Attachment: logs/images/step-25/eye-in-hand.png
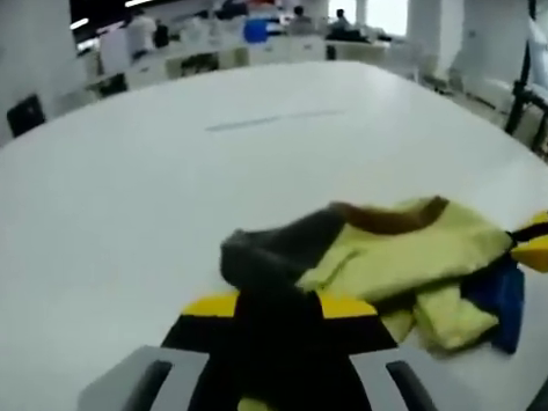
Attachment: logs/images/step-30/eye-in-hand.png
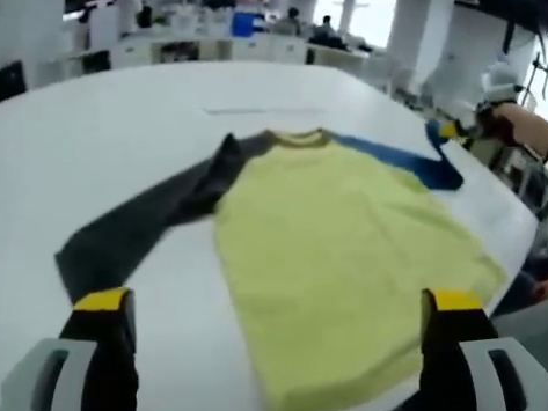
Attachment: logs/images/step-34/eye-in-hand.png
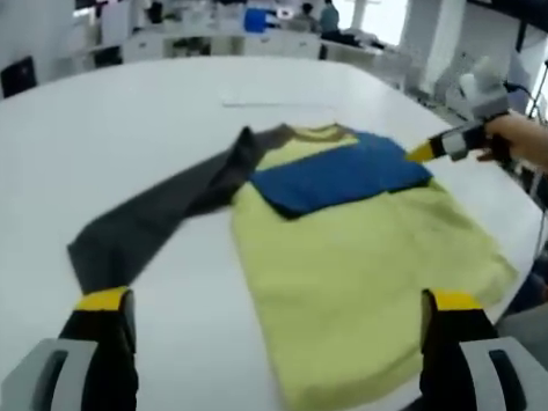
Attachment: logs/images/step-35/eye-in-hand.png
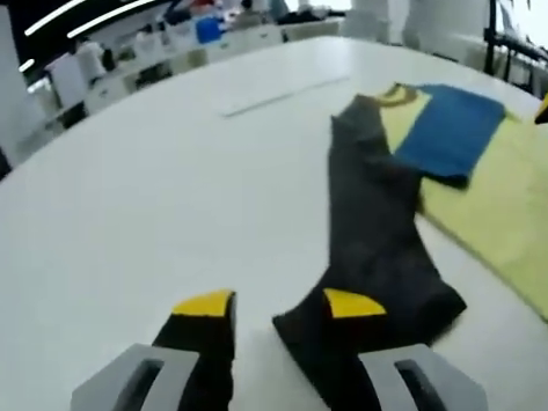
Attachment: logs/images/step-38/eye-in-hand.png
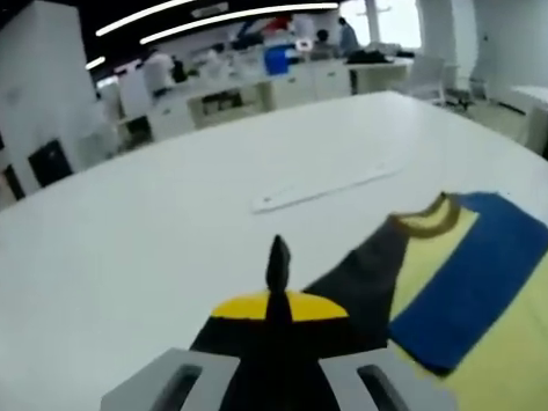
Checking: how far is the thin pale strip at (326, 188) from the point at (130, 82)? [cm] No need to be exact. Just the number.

225

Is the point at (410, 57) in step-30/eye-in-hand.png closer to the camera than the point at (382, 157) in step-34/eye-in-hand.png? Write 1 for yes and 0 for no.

0

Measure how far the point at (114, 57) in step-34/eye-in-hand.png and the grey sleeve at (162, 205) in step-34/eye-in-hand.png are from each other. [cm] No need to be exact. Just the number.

345

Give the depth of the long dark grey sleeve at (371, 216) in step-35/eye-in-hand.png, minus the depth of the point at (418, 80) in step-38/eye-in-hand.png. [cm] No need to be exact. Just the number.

-170

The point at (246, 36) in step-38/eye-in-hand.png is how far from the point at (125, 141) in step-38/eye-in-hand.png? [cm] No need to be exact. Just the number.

396

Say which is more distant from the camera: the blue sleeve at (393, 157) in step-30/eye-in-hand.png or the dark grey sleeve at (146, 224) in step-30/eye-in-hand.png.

blue sleeve

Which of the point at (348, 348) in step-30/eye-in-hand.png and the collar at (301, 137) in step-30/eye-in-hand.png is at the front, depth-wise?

point at (348, 348) in step-30/eye-in-hand.png

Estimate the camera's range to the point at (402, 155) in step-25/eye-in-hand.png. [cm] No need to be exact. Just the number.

33

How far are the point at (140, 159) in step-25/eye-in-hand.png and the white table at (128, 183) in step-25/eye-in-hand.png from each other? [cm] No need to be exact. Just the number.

7

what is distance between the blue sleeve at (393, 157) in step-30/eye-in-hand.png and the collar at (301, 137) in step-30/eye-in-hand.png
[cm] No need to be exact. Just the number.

19

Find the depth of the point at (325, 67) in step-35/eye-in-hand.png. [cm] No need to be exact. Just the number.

54

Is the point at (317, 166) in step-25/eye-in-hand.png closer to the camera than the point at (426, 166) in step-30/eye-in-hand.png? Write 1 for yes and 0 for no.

1

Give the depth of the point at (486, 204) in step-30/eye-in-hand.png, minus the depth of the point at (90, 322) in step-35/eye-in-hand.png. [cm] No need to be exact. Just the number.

23

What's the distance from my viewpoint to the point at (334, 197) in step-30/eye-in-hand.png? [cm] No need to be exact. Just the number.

33

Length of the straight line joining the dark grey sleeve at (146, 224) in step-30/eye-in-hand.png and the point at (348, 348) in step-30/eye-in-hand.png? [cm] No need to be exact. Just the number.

24

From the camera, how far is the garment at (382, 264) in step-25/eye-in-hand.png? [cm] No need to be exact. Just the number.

17

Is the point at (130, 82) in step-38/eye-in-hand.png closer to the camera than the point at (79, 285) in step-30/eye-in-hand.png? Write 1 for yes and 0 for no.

0

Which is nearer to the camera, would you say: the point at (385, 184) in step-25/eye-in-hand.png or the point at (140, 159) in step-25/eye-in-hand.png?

point at (385, 184) in step-25/eye-in-hand.png

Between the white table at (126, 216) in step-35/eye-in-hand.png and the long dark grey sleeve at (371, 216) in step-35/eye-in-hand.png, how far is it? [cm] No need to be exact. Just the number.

25

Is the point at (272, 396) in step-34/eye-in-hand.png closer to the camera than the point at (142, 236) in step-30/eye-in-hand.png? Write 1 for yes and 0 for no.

1

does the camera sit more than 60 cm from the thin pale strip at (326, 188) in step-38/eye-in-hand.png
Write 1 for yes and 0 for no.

0

